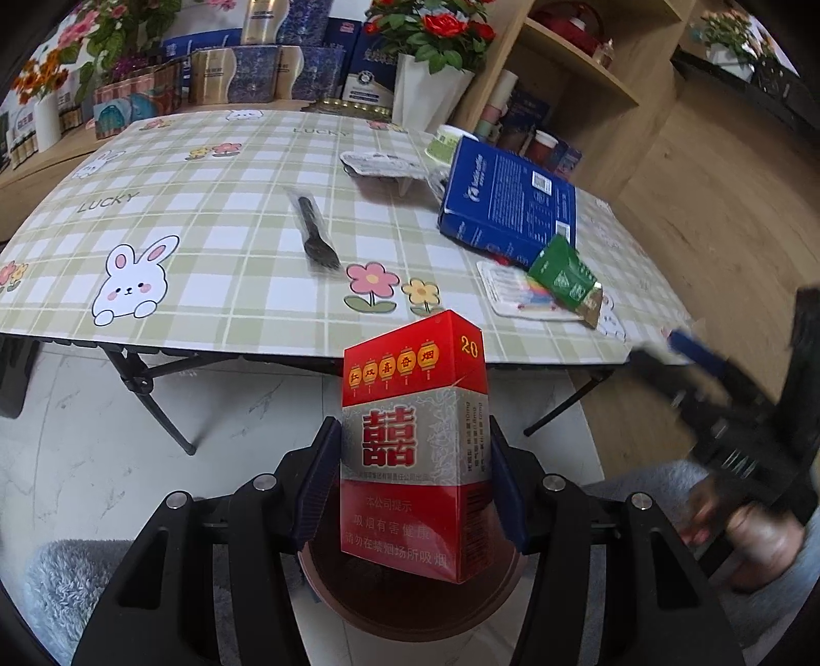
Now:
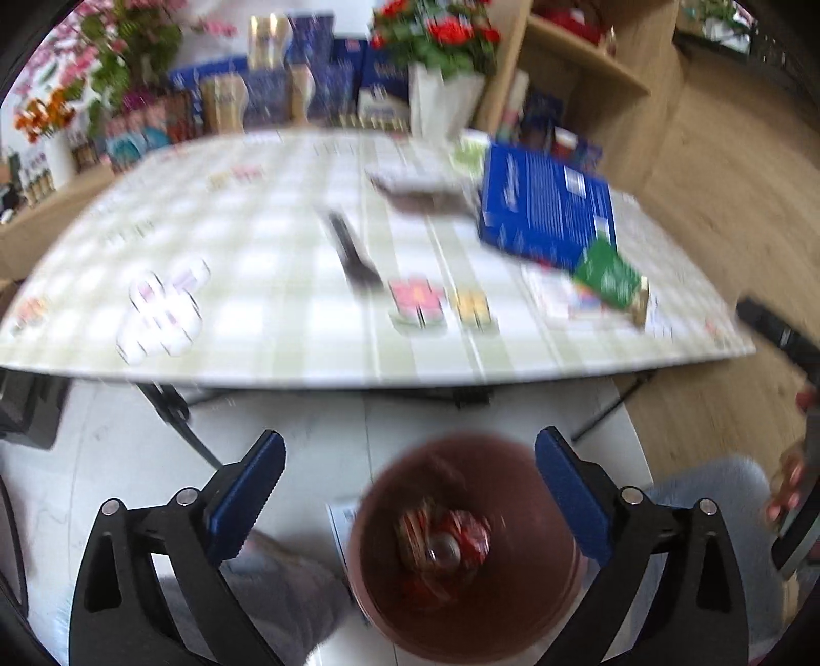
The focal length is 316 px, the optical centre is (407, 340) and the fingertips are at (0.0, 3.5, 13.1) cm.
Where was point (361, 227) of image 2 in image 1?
[327, 208]
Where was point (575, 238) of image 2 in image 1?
[533, 236]
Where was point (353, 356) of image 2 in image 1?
[305, 333]
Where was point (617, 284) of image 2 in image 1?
[571, 284]
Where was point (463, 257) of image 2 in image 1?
[421, 245]
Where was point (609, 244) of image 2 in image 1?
[567, 244]
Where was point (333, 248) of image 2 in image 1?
[297, 227]
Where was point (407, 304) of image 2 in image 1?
[361, 287]
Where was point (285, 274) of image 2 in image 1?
[250, 250]
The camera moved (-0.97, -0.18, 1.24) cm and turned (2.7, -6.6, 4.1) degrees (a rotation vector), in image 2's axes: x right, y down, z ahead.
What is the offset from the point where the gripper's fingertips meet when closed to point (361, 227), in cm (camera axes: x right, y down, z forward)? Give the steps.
In image 1: (327, 208)
Lens distortion: small
With the camera's turn undone = (327, 208) rotated by (-2.7, 6.6, -4.1) degrees = (358, 232)
Parallax in y = 232 - 227 = 5 px, too small to triangulate
Depth ≈ 27.7 cm
Right of the camera ≈ -4.3 cm
Down from the camera ≈ -10.5 cm
From the fingertips = (right, down, depth) - fingertips = (-4.3, -10.5, 27.7) - (0.0, 3.5, 13.1) = (-4.3, -14.0, 14.6) cm
Would closing now pinch that exact spot? no
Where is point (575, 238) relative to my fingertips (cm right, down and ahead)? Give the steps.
In image 1: (533, 236)
Lens distortion: too large to triangulate
Depth ≈ 26.3 cm
Right of the camera ≈ 16.2 cm
Down from the camera ≈ -9.8 cm
From the fingertips = (right, down, depth) - fingertips = (16.2, -9.8, 26.3) - (0.0, 3.5, 13.1) = (16.2, -13.3, 13.2) cm
Would closing now pinch that exact spot? no
